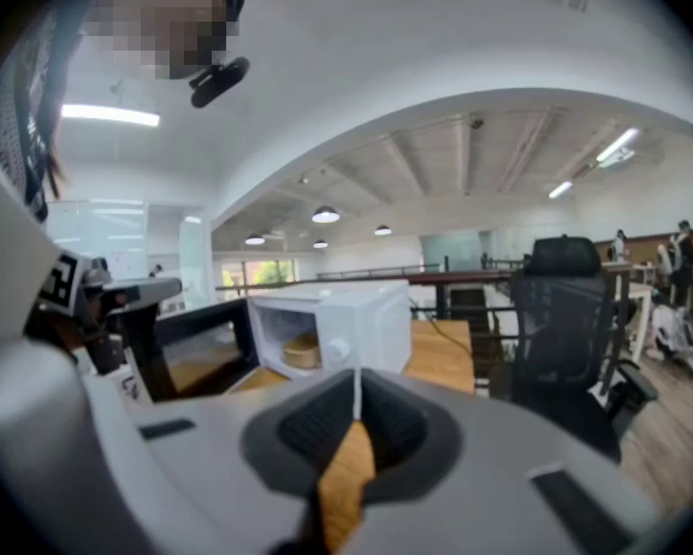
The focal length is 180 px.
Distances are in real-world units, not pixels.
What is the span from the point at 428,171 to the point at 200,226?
5.04 metres

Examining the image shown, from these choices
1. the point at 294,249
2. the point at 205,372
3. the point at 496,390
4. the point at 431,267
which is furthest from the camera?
the point at 294,249

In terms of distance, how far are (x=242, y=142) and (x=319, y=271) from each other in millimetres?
4676

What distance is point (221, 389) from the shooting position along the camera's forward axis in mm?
369

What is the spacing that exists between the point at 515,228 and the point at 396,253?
3.61m

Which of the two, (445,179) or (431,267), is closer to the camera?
(445,179)

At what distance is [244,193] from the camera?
6.602ft

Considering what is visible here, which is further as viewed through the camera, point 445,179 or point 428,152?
point 445,179

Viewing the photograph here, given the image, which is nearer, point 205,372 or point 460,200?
point 205,372

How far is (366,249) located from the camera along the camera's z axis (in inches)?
232.92

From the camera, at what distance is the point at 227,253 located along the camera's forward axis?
196.28 inches

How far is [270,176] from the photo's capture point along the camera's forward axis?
1.71 metres

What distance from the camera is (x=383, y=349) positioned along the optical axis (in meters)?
0.33

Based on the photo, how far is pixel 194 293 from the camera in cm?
272.0

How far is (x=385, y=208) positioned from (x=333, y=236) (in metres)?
1.99

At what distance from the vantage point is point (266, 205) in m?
4.93

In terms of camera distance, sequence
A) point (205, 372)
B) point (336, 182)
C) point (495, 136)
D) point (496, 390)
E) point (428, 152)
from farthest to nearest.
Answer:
point (336, 182) → point (428, 152) → point (495, 136) → point (496, 390) → point (205, 372)

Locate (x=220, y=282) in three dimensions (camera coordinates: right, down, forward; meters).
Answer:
(-3.844, 0.124, 4.991)

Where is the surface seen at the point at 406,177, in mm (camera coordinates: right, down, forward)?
(1510, -2595, 4241)

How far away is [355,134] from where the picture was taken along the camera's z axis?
1207 mm

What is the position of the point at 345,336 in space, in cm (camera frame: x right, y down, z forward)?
(-0.1, 9.6, 28.6)

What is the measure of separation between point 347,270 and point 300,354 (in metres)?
5.79

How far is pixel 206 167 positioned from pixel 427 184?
5.21 metres
